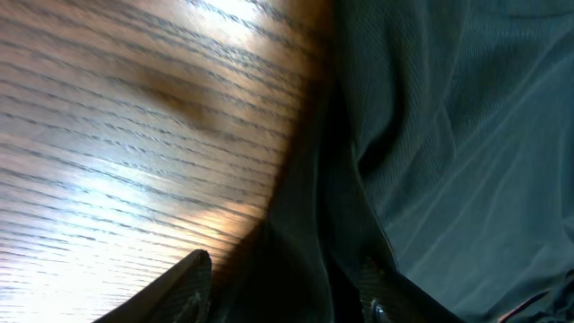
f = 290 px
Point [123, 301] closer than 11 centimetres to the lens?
no
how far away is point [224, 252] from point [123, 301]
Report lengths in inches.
The distance is about 2.2 inches.
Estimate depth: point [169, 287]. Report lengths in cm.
6.7 centimetres or so.
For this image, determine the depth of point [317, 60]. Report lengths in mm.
Roughly 116 millimetres from the viewpoint.
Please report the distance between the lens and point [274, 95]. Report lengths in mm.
117 millimetres, roughly.
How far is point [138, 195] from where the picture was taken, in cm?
Point [138, 195] sits about 12.0 centimetres away.
